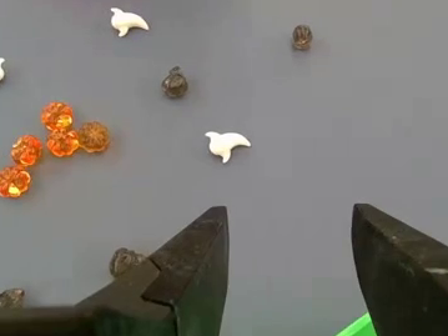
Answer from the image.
Which horizontal direction does the orange translucent pumpkin bead located at column 56, row 113 take toward the dark bead located at column 175, row 85 in this image, right or left? right
Would a 0.12 m advance along the gripper axis leave the fingertips short of the level of the orange translucent pumpkin bead located at column 56, row 113? Return a boolean. true
